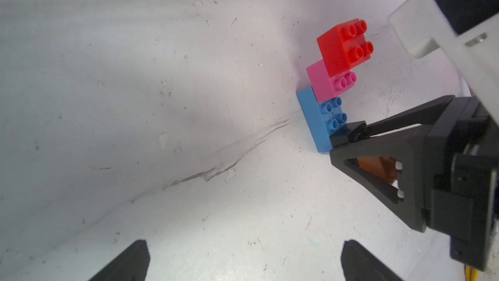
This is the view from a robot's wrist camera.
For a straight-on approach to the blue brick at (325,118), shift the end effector 0.076 m right and 0.019 m up.
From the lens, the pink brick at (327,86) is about 0.174 m away.
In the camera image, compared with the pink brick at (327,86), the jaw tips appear lower.
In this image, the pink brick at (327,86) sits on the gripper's right.
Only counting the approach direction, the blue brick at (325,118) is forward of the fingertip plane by 0.118 m.
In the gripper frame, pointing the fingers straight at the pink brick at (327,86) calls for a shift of 0.070 m right and 0.049 m up.
